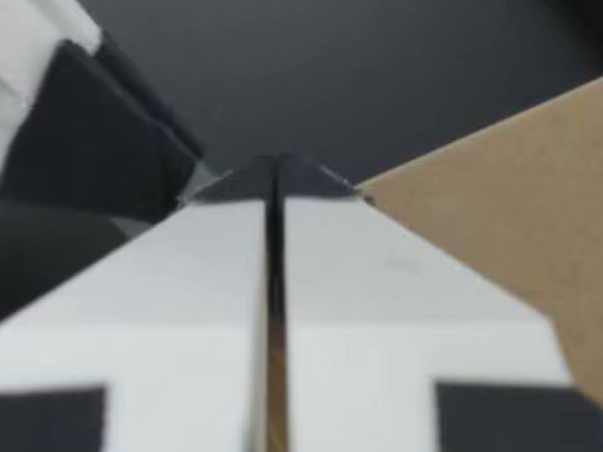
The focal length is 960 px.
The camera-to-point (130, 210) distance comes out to 0.14 metres.
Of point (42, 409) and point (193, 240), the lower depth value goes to point (42, 409).
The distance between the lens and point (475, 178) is 0.17 metres.
